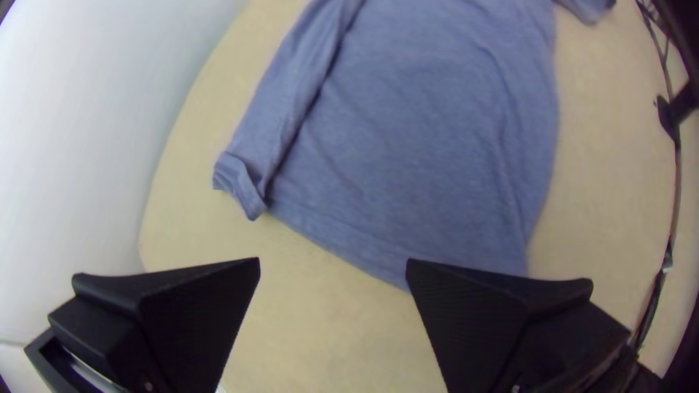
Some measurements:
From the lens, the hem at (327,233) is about 22.7 centimetres away.
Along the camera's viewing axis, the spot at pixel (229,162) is 28.7 centimetres out.
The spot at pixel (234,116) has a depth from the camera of 32.1 centimetres.
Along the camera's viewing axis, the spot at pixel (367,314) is 19.7 centimetres out.
